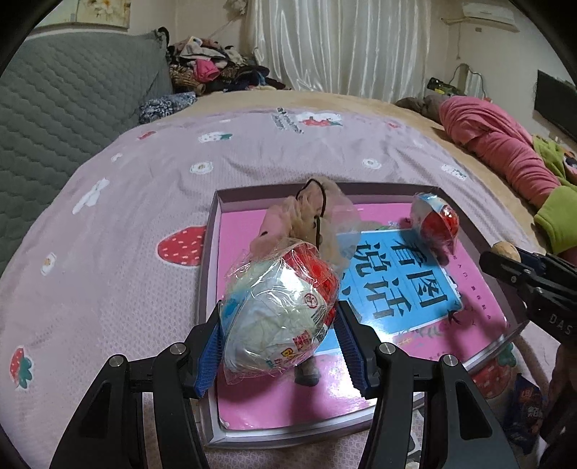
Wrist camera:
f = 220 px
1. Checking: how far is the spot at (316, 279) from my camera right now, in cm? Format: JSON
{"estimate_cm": 9.2}
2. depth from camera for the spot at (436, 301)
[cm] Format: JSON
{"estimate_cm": 17.0}
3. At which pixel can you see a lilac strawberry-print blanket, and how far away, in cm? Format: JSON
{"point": [126, 217], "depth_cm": 23.4}
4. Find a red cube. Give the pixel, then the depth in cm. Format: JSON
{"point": null, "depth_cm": null}
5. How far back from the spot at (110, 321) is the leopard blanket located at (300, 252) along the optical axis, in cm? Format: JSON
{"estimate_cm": null}
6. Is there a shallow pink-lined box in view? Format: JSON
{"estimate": true}
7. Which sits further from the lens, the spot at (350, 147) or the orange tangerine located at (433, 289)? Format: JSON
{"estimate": null}
